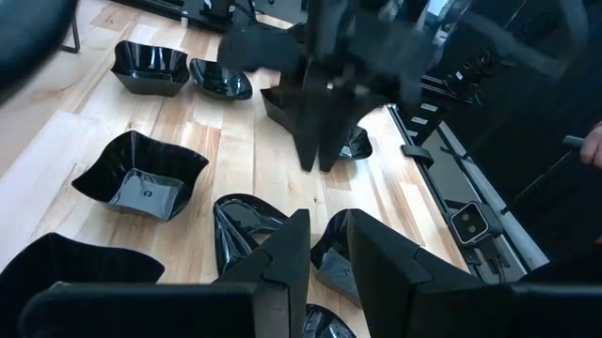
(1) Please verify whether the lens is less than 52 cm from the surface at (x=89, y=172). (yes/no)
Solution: yes
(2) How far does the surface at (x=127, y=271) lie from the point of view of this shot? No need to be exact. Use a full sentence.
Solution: Seen from the camera, the surface at (x=127, y=271) lies at a depth of 22 cm.
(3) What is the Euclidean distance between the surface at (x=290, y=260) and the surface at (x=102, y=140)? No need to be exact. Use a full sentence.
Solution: As the crow flies, the surface at (x=290, y=260) to the surface at (x=102, y=140) is 34 cm.
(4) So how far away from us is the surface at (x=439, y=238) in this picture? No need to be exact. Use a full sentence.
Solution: Along the camera's viewing axis, the surface at (x=439, y=238) is 40 cm out.
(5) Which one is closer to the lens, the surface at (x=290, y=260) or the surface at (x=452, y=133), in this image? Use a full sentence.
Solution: Weighing the surface at (x=290, y=260) against the surface at (x=452, y=133) for camera distance, the nearer is the surface at (x=290, y=260).
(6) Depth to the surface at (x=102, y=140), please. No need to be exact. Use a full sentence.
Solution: From the viewpoint of this photo, the surface at (x=102, y=140) is 33 cm away.
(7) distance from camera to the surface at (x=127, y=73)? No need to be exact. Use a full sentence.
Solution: The surface at (x=127, y=73) sits 41 cm from the camera.
